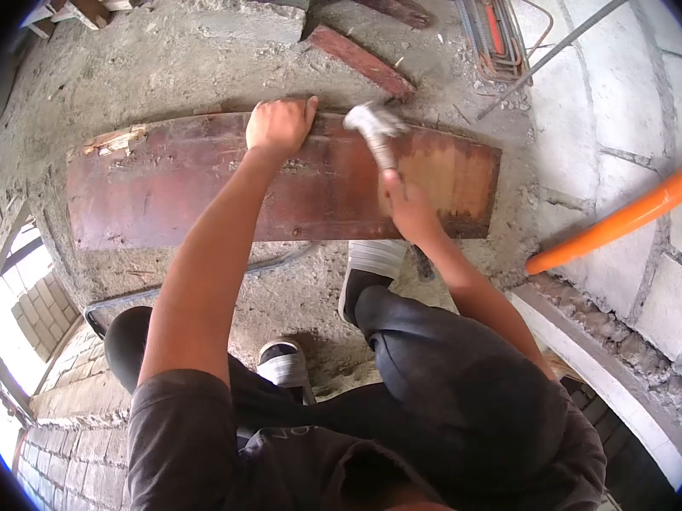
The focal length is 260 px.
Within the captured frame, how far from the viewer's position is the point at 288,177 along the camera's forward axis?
0.42 meters

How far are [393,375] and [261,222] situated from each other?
315mm

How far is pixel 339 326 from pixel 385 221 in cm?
29.8

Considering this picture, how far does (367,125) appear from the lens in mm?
323

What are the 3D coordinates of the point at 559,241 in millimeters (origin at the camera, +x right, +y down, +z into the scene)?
(671, -45, 596)

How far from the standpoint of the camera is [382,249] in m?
0.52

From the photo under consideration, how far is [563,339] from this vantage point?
0.48 meters

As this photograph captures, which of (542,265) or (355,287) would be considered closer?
(355,287)

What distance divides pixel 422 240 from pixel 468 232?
0.27 meters

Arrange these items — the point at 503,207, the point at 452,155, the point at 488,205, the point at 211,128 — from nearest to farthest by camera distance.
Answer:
the point at 211,128 → the point at 452,155 → the point at 488,205 → the point at 503,207

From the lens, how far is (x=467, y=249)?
2.137 ft

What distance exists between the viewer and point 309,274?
56.5 centimetres

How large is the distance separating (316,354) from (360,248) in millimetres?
330

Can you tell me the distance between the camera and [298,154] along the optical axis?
1.334 ft

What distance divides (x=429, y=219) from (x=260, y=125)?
28.4cm

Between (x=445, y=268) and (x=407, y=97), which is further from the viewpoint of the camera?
(x=407, y=97)

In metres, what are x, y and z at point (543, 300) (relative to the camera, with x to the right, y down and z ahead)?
(0.595, 0.135, 0.594)

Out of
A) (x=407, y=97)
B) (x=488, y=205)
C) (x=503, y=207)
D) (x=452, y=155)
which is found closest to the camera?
(x=407, y=97)

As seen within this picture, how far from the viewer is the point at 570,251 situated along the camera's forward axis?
22.28 inches

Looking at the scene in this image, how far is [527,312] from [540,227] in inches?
10.61

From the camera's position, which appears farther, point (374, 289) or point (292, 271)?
point (292, 271)

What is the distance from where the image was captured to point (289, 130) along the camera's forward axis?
345 millimetres

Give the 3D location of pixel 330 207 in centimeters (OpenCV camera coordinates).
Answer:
(-1.9, -8.3, 45.1)
